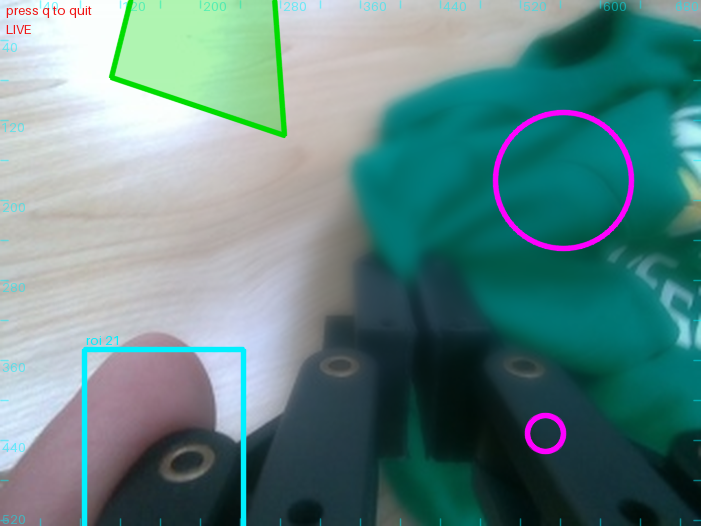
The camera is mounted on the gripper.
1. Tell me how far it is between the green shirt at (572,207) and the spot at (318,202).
Around 9.2 cm
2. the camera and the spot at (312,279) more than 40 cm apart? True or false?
False
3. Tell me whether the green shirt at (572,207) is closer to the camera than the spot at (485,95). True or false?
True
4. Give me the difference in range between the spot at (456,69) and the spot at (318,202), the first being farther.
Around 6.6 cm
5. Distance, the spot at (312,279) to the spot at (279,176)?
Around 4.6 cm
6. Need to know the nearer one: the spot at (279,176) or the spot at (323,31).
The spot at (279,176)
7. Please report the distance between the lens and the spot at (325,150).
Around 19.8 cm
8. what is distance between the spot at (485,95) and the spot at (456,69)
Around 5.3 cm
